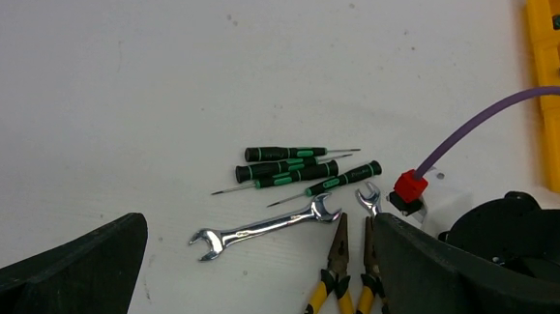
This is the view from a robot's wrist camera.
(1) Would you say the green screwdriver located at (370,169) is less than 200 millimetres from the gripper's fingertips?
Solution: No.
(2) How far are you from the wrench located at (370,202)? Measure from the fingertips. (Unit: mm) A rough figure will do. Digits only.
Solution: 319
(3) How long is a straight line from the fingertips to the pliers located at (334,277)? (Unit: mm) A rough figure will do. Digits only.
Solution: 273
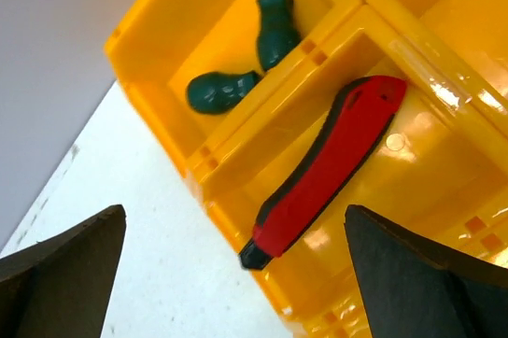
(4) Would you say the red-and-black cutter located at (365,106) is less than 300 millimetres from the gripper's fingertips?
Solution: Yes.
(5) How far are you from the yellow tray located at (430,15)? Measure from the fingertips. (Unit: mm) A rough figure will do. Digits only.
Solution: 194
